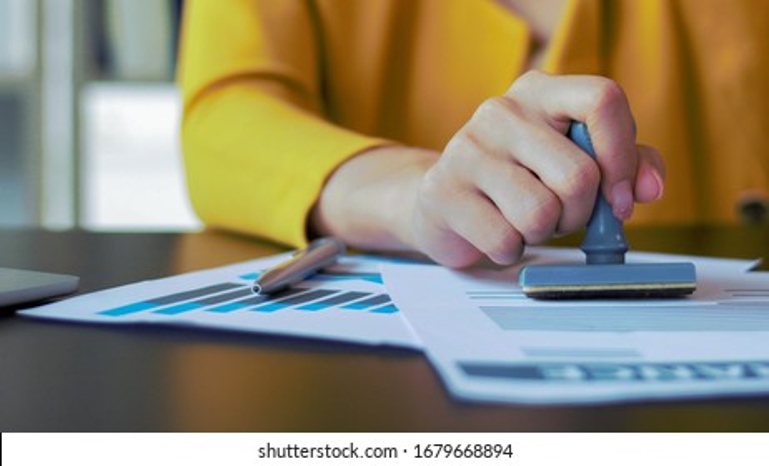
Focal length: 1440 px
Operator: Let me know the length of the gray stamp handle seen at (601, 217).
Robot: Roughly 74 mm at its longest.
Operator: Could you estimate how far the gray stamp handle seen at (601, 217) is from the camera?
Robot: Around 740 mm.
